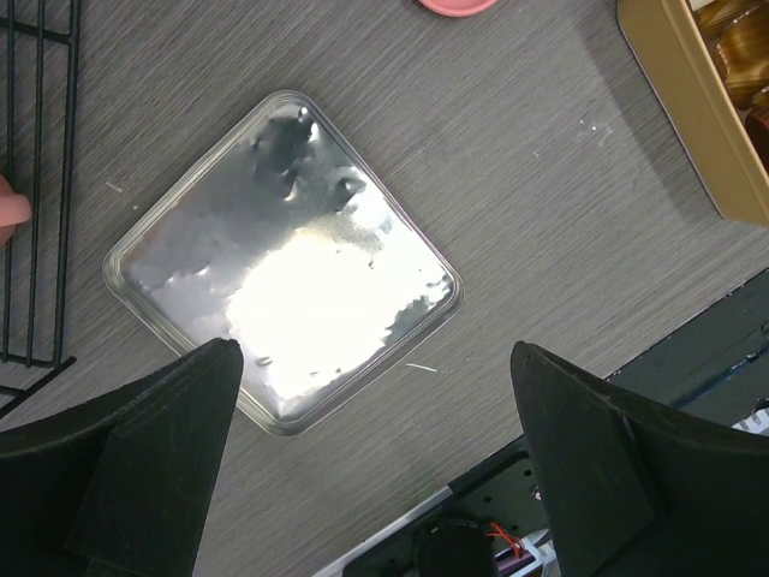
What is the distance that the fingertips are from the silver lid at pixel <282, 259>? About 19 cm.
